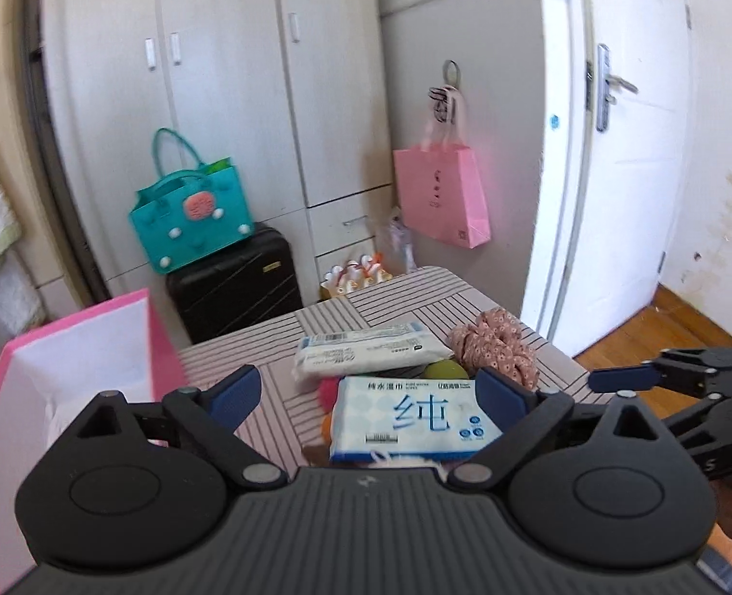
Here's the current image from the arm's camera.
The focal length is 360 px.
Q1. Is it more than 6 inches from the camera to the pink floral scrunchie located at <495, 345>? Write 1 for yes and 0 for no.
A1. 1

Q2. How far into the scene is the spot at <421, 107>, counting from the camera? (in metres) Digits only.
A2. 0.963

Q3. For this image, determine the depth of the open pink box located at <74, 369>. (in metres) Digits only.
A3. 0.285

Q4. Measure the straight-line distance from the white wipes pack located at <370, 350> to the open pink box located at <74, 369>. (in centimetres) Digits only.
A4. 31.8

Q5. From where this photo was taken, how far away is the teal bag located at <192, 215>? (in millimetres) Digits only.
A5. 754

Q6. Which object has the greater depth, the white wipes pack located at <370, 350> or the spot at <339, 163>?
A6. spot at <339, 163>

